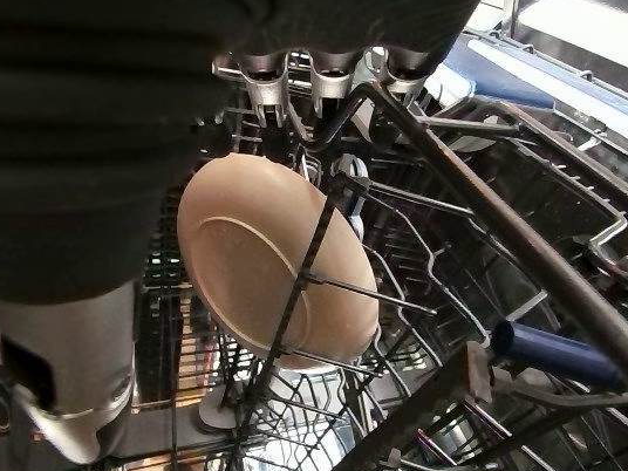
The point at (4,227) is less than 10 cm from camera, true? yes
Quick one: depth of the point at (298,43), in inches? about 3.7 in
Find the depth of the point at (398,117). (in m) about 0.145 m
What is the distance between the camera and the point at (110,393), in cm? about 9.0 cm
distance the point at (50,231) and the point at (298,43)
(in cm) about 7.2 cm
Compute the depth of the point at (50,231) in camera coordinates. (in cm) about 5.9 cm
